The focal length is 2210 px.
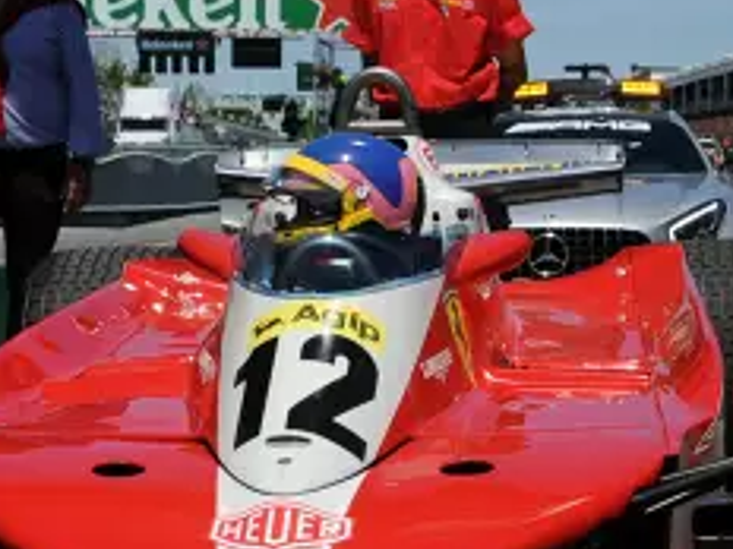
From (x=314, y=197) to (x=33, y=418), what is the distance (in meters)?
0.75

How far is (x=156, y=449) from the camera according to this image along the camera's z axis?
12.8ft

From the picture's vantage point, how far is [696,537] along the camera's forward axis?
352 cm

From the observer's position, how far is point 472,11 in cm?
800

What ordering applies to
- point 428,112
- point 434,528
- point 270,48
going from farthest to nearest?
point 270,48 → point 428,112 → point 434,528

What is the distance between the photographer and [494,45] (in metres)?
8.12

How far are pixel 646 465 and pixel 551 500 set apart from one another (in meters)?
0.22

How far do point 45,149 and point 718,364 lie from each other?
368 cm

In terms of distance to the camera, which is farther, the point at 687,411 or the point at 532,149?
the point at 532,149

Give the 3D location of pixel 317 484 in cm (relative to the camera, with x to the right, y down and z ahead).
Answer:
(-8, 36, 373)

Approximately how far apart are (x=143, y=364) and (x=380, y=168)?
65 cm

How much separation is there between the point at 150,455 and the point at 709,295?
2619 mm

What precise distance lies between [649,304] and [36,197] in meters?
3.07

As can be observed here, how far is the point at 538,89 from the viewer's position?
16683 mm

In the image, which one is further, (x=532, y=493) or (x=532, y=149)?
(x=532, y=149)

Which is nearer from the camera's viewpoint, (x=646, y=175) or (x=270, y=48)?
(x=646, y=175)

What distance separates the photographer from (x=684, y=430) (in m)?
3.89

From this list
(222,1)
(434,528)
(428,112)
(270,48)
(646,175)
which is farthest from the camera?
(270,48)

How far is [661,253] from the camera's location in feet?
17.6

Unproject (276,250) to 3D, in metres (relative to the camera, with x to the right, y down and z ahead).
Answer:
(-0.18, -0.05, 4.42)

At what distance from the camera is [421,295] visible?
170 inches

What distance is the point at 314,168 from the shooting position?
4.52 metres

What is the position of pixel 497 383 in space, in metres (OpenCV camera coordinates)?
(0.26, 0.22, 4.38)
